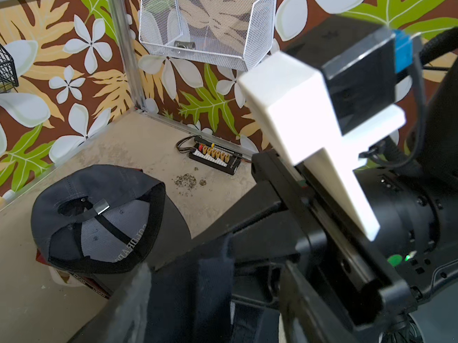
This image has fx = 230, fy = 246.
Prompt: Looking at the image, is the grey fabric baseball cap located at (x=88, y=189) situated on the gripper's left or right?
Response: Left for the grey fabric baseball cap located at (x=88, y=189).

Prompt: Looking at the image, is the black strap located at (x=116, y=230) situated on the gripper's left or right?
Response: Left for the black strap located at (x=116, y=230).

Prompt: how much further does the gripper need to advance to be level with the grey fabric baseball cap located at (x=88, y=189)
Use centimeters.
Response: 26 cm ahead.

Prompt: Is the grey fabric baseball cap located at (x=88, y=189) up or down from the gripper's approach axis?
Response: In the tool frame, pointing straight at the grey fabric baseball cap located at (x=88, y=189) requires the gripper to move down.

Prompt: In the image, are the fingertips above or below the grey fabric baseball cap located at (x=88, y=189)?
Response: The fingertips appear below the grey fabric baseball cap located at (x=88, y=189) in the image.

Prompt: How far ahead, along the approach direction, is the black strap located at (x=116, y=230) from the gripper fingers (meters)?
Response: About 0.27 m along the axis.

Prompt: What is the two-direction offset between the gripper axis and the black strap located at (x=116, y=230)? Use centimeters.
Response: To center the black strap located at (x=116, y=230) on the tool axis, the gripper moves 19 cm to the left and 25 cm down.

